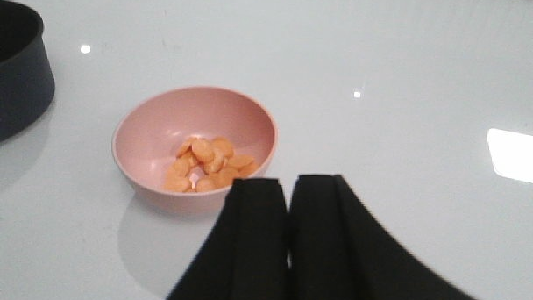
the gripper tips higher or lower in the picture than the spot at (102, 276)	higher
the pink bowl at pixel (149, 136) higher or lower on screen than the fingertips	higher
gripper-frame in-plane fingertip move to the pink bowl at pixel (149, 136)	left by 12cm / down by 11cm
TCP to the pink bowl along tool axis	25cm
